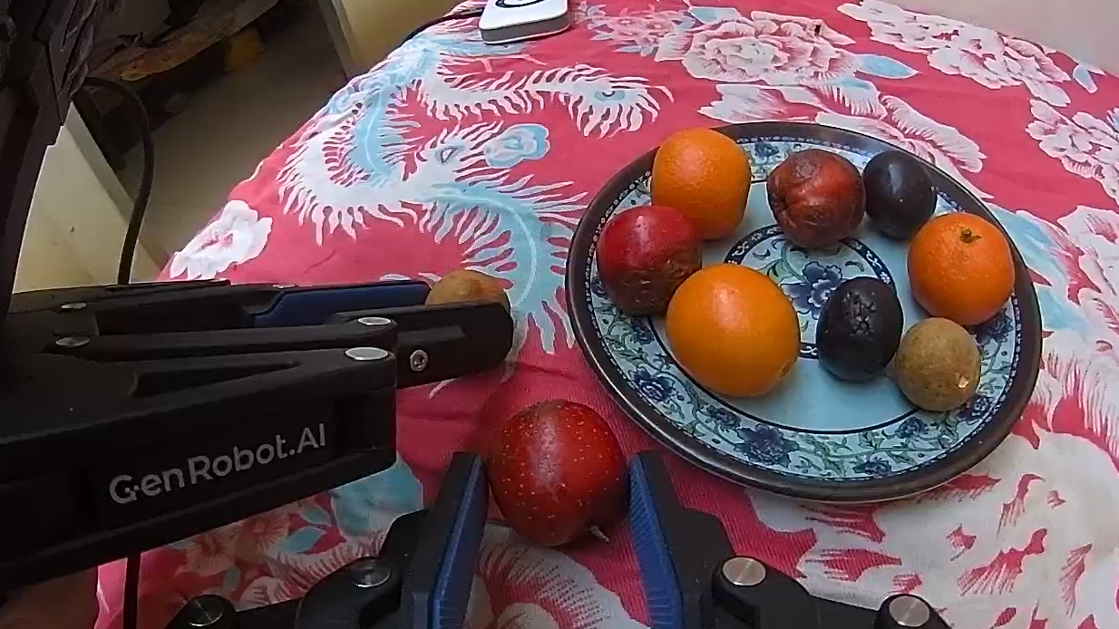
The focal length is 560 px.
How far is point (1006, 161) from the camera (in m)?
0.189
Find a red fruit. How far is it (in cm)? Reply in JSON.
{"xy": [557, 469], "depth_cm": 11.2}
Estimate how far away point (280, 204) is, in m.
0.252
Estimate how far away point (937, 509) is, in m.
0.108
